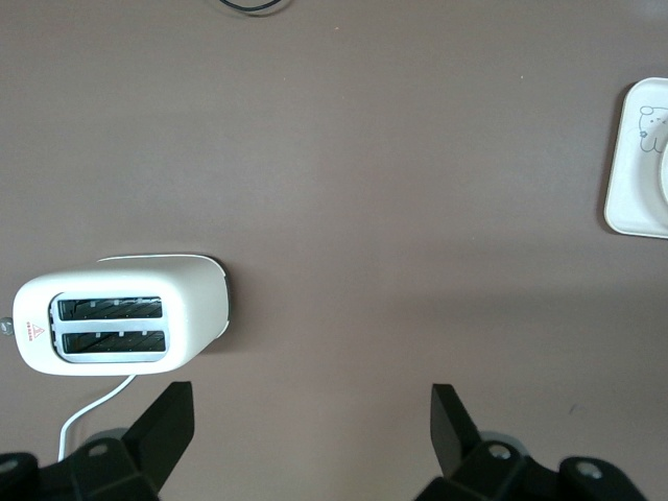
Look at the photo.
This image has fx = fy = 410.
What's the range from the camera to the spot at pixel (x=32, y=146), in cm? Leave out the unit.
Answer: 62.1
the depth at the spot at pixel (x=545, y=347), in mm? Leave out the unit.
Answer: 623
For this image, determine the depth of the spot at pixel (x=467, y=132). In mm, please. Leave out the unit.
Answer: 595
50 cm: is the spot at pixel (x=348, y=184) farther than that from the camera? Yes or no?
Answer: yes
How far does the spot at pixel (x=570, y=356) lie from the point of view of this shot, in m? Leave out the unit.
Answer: 0.623
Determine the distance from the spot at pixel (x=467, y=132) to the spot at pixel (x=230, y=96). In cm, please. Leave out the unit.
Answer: 35.6
